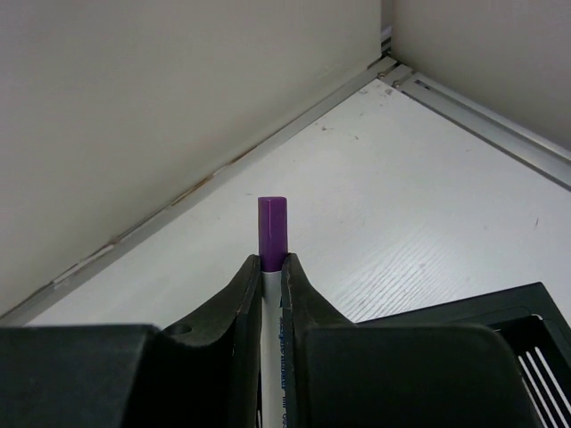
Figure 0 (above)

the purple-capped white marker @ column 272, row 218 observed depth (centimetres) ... 14
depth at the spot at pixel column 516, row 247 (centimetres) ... 33
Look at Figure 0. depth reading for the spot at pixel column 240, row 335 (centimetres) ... 8
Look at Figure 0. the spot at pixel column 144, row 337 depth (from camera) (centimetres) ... 4
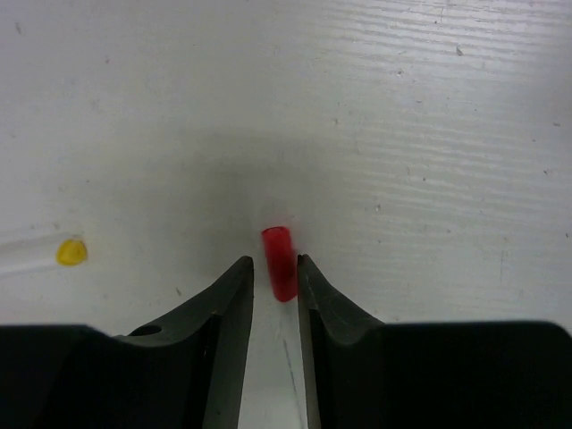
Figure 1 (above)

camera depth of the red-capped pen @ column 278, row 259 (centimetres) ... 15
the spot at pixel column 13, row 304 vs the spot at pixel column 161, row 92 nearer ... spot at pixel column 161, row 92
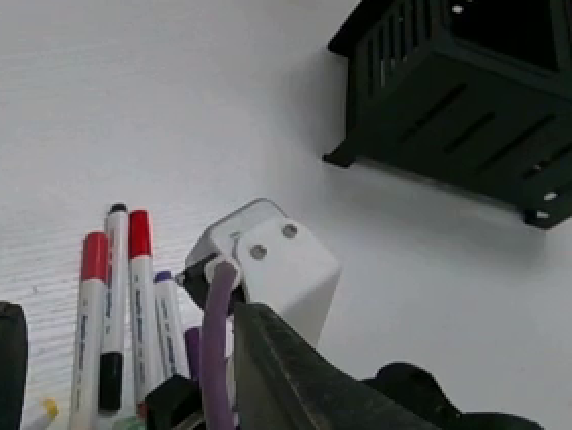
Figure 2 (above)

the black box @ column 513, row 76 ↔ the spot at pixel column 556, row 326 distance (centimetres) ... 20
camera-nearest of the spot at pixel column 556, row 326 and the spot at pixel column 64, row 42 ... spot at pixel column 64, row 42
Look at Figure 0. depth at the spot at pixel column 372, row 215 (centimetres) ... 37
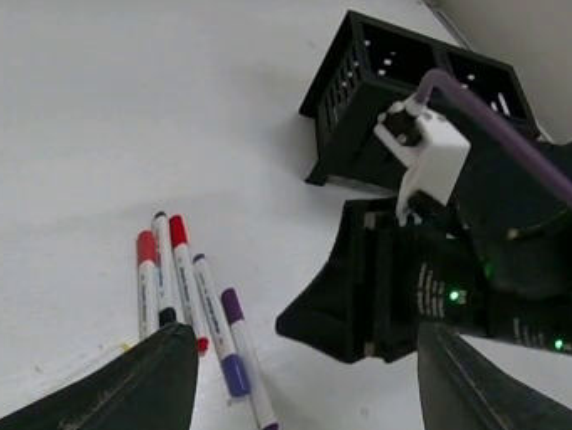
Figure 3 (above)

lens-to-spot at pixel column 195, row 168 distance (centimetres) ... 60
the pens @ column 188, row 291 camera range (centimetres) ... 50
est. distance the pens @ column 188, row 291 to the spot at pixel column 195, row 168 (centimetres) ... 14
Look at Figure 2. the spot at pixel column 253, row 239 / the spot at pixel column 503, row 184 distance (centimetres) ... 32
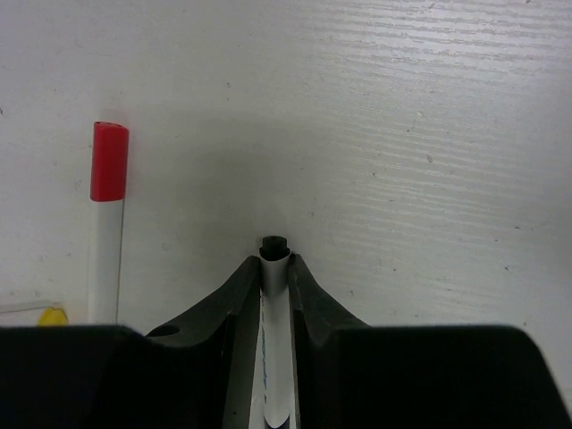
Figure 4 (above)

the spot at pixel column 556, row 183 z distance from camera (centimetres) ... 13
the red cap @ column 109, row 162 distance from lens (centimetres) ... 14
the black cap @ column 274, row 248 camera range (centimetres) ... 14
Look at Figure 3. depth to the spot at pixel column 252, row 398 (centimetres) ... 47
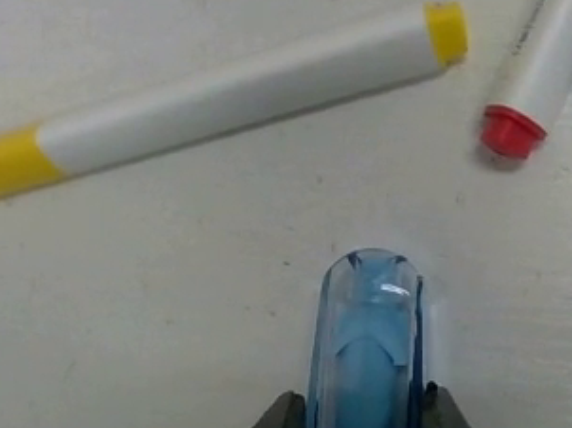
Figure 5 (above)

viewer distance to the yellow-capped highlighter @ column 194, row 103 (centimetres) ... 16
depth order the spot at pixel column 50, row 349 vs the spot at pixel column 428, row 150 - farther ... spot at pixel column 50, row 349
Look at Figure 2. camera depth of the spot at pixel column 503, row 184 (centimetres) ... 58
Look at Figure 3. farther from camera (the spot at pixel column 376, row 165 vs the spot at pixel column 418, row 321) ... spot at pixel column 376, row 165
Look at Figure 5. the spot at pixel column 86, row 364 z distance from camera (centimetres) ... 17
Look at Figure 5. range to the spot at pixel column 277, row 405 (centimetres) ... 13
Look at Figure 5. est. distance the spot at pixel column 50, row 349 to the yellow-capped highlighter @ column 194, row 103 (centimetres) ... 7
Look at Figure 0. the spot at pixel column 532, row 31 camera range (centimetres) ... 35
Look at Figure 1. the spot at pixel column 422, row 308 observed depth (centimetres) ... 16
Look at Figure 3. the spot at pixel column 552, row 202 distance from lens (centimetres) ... 28
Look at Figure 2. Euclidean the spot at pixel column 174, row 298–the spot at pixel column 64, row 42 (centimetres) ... 19
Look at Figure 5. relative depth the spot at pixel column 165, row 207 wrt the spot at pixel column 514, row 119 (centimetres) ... 3
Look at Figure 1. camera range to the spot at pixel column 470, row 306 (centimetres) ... 15
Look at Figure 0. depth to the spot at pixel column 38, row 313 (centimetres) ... 40
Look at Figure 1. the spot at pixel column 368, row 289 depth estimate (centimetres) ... 16
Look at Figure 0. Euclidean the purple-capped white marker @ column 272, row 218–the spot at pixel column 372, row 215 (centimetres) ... 25
